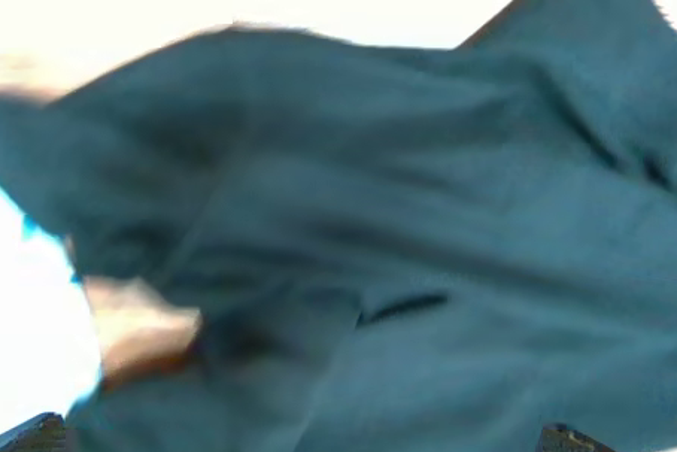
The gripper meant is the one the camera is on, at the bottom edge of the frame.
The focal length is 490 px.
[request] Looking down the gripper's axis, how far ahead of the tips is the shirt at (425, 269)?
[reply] 20.0 cm
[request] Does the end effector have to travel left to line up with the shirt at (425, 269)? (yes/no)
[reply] No
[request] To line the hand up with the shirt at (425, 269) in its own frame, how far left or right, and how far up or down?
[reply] Right: 7.5 cm, down: 6.0 cm
